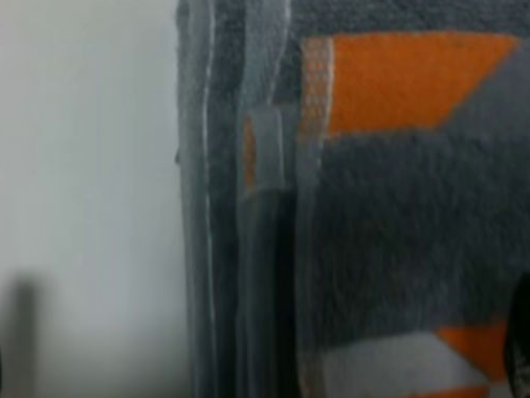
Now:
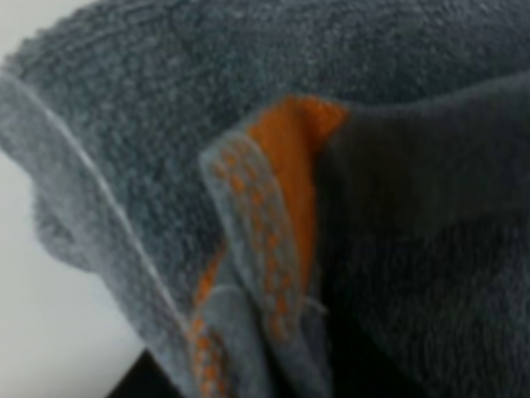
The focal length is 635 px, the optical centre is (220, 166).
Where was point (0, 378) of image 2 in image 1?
[13, 248]
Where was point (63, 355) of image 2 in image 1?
[68, 240]
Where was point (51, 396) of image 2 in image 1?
[51, 272]
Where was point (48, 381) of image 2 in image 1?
[51, 259]
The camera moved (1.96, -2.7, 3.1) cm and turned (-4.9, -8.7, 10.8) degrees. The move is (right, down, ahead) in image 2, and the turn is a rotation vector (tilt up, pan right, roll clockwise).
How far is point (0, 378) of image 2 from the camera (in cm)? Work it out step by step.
Same point in image 1: (13, 248)
Lens distortion: small
Corrected for the turn = (13, 248) rotated by (4.9, 8.7, -10.8) degrees = (129, 218)
Parallax in y = 218 - 378 = -160 px
Pixels from centre = 218 - 166 = 52 px
Depth = (focal length × move down - pixels from centre × move ahead) / parallax = (635 × (-2.7) - 52 × 3.1) / (-160) = (-1714.5 - 161.2) / (-160) = -1875.7 / (-160) = 11.7 cm
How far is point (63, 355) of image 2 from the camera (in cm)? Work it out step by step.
Same point in image 1: (68, 240)
Lens distortion: small
Corrected for the turn = (68, 240) rotated by (4.9, 8.7, -10.8) degrees = (178, 202)
Parallax in y = 202 - 355 = -153 px
Pixels from centre = 202 - 166 = 36 px
Depth = (focal length × move down - pixels from centre × move ahead) / parallax = (635 × (-2.7) - 36 × 3.1) / (-153) = (-1714.5 - 111.6) / (-153) = -1826.1 / (-153) = 11.9 cm
